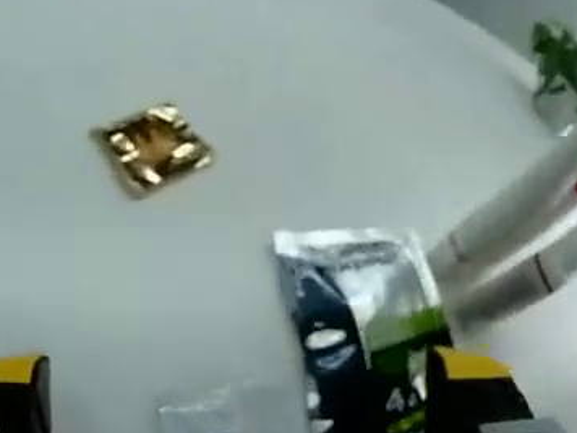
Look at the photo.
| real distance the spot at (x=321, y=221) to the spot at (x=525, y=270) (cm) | 14.4 |
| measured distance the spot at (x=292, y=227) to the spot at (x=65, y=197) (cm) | 14.1 |
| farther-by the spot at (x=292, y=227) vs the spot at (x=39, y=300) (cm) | 8.3 |
